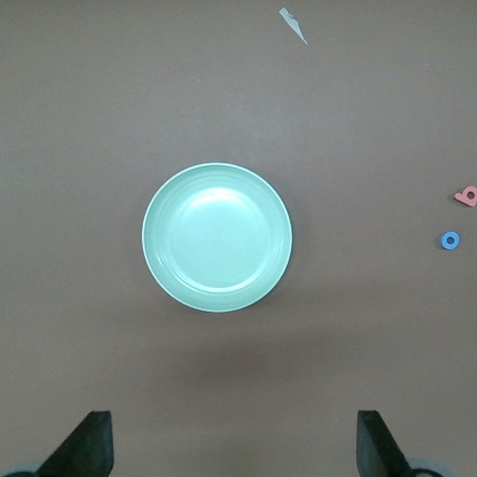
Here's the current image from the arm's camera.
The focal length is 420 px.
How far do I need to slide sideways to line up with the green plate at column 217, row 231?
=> Left 51mm.
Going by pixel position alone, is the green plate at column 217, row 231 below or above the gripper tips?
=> Above.
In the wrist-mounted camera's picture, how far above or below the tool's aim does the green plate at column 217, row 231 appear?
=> Up 69mm.
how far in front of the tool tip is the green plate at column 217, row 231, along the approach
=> 410mm.
